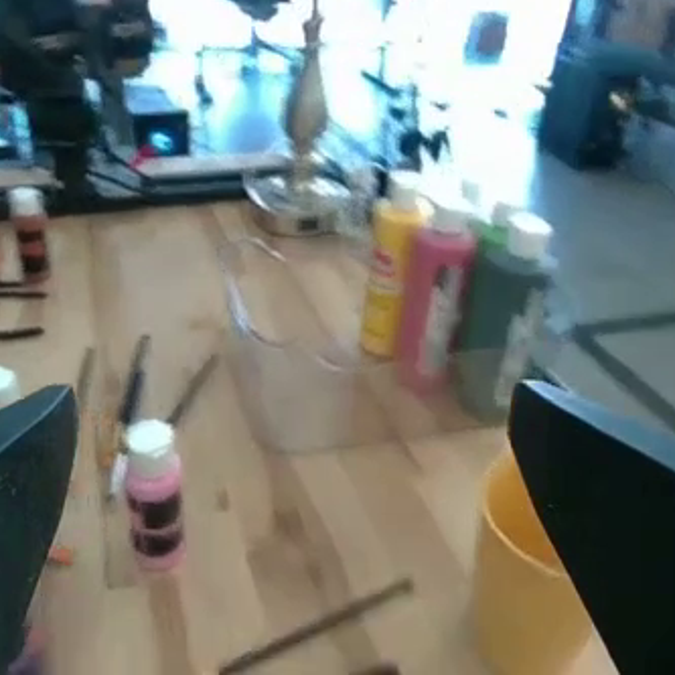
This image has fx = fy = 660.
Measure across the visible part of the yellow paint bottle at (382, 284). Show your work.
Physical size ≈ 16.2 cm
Opposite edges: (367, 349), (410, 174)
Size in the image = √((410 − 367)² + (349 − 174)²) = 180 px
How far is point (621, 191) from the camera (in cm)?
318.3
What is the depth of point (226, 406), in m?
0.54
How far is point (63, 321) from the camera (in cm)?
64.7
